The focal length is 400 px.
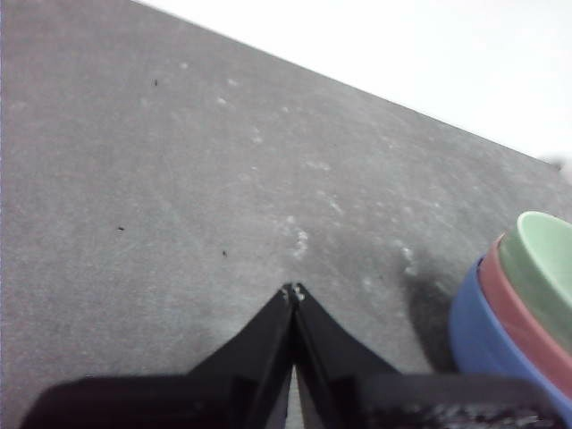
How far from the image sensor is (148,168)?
13.47 inches

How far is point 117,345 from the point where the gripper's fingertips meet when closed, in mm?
134

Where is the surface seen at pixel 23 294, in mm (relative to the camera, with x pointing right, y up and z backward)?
(-143, -42, -217)

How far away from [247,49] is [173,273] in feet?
1.78

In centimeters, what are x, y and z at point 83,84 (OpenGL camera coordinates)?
(-20.5, 12.8, -40.0)

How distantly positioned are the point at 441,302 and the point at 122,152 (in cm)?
31.2

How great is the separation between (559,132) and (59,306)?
1.09m

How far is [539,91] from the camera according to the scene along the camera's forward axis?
87.6 centimetres

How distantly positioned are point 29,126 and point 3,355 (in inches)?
7.90

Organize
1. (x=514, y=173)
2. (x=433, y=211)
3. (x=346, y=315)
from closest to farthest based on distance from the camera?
(x=346, y=315), (x=433, y=211), (x=514, y=173)

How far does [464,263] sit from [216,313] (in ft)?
1.00

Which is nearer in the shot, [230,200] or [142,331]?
[142,331]

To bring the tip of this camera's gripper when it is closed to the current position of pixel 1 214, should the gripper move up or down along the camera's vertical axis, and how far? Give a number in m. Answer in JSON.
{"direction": "up", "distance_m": 0.027}

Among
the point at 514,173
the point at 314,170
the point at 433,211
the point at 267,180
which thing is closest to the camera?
the point at 267,180

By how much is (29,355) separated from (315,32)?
693 millimetres

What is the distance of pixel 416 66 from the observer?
2.633 ft

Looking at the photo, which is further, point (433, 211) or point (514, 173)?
point (514, 173)

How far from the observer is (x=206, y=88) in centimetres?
51.5

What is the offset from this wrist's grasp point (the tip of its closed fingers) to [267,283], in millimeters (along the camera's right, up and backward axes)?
(-18, -24, -166)

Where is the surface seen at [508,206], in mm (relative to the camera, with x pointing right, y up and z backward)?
(342, 13, -648)

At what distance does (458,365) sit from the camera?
0.29 metres

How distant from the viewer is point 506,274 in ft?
0.83

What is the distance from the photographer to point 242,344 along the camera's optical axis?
90 mm

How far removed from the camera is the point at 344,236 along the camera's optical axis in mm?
390

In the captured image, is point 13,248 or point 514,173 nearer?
point 13,248

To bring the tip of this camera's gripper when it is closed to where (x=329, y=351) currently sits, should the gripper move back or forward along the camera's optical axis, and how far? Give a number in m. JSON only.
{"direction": "back", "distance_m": 0.046}

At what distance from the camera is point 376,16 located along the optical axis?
731 mm
